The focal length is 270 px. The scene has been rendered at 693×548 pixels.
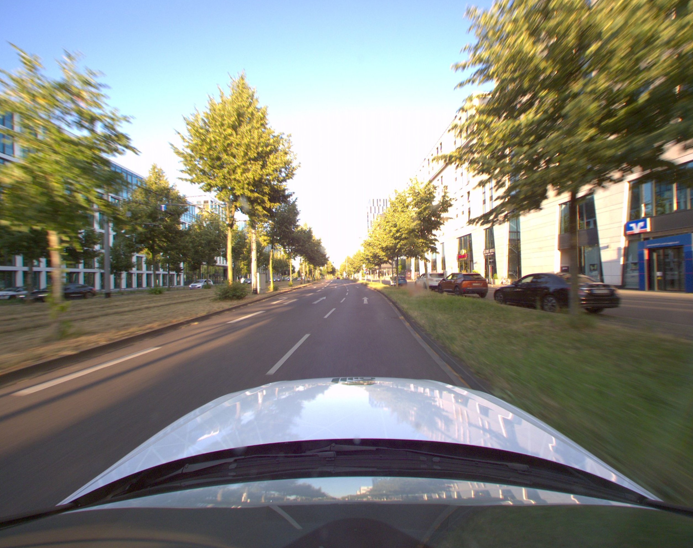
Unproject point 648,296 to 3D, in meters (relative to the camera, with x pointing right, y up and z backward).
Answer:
(14.75, -1.07, -12.90)

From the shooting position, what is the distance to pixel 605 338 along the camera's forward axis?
5.22 meters

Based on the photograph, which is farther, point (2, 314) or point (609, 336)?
point (2, 314)

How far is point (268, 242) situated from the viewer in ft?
83.6

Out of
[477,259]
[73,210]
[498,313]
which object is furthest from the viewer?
[477,259]

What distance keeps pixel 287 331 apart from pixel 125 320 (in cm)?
555

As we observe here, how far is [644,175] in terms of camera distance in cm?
499

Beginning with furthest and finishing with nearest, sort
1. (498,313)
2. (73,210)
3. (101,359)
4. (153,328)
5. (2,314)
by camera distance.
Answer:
(2,314) > (498,313) > (153,328) > (73,210) > (101,359)

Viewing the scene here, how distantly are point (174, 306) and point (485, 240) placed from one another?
3406cm

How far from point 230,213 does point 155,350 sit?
11.1 m

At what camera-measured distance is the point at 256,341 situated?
6539 mm

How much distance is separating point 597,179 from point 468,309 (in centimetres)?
603

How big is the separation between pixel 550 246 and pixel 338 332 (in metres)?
24.3

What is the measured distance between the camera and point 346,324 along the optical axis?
893cm

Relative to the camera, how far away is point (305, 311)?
39.5 ft

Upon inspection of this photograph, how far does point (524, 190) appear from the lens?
17.4 ft

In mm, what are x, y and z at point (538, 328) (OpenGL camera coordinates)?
(4603, -1296, -6354)

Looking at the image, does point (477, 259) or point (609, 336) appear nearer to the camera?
point (609, 336)

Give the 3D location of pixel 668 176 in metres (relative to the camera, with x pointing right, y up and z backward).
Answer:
(5.88, 1.75, -4.83)

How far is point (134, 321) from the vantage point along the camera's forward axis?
8.36 meters

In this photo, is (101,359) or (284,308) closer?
(101,359)

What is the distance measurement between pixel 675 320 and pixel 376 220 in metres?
29.5

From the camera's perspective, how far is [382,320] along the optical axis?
9.45m
